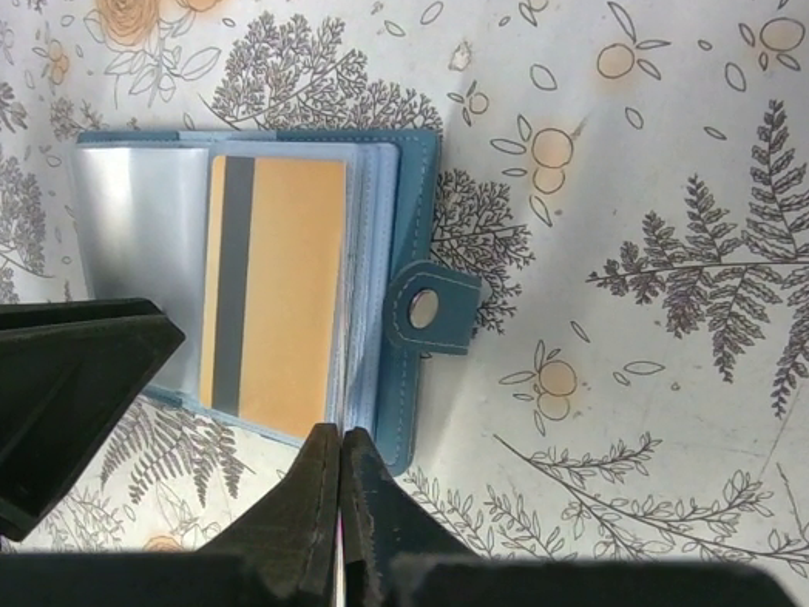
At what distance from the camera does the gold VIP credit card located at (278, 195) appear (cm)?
20.5 cm

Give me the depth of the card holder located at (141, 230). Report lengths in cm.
24.8 cm

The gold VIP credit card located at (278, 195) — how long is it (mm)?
85 mm

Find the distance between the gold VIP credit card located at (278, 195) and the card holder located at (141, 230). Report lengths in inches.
2.8 in

